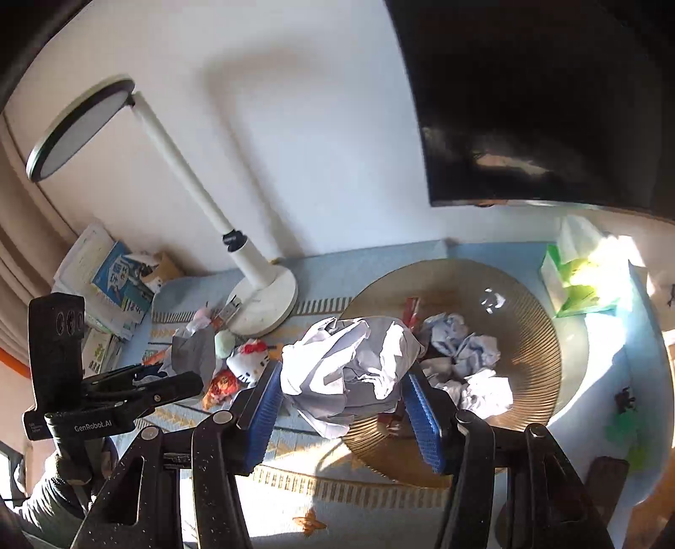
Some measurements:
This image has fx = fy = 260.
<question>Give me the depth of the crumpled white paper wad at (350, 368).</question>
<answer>About 4.2 inches from the camera.</answer>
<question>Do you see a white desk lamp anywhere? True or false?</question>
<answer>true</answer>
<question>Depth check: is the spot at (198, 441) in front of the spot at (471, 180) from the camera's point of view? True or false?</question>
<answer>true</answer>
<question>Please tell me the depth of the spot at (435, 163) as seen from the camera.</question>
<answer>8.6 inches, roughly.</answer>
